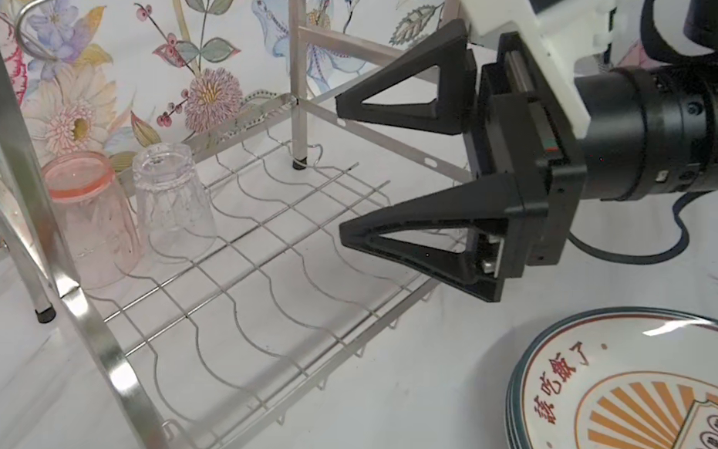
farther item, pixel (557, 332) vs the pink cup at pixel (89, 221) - Pixel (557, 332)
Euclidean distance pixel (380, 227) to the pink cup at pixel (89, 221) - 211 millimeters
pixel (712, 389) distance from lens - 397 millimeters
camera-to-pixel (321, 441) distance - 352 millimeters
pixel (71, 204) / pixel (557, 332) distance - 339 millimeters
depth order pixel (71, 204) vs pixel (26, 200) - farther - Pixel (71, 204)
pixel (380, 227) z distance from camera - 267 millimeters
